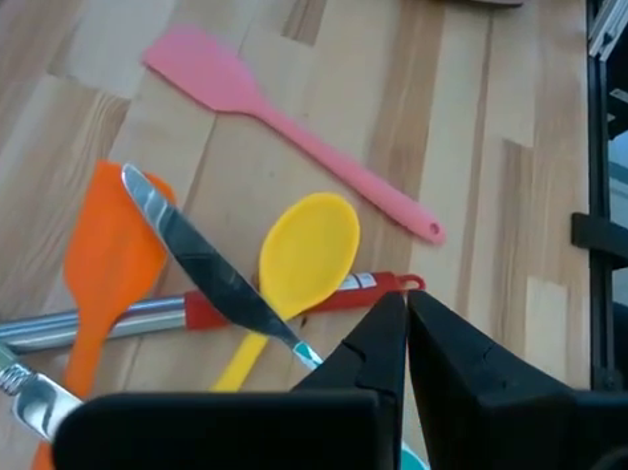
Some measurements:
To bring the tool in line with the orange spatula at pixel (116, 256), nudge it left.
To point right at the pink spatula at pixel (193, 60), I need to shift 11.5 cm left and 6.7 cm up.
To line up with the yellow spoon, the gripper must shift left.
